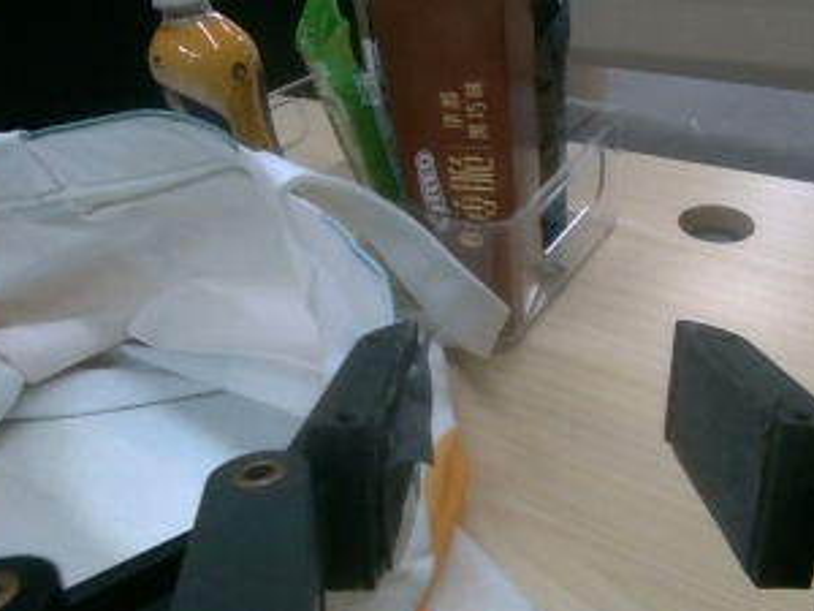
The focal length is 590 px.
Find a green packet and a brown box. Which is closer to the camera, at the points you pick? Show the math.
Green packet: at (324, 28), depth ≈ 28.2 cm
Brown box: at (457, 44), depth ≈ 22.8 cm
Compare the depths: 22.8 < 28.2
Answer: brown box
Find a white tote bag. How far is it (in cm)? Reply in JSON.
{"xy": [153, 300], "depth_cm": 33.0}
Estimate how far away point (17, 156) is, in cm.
25.4
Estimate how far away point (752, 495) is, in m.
0.075
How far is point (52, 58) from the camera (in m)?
1.016
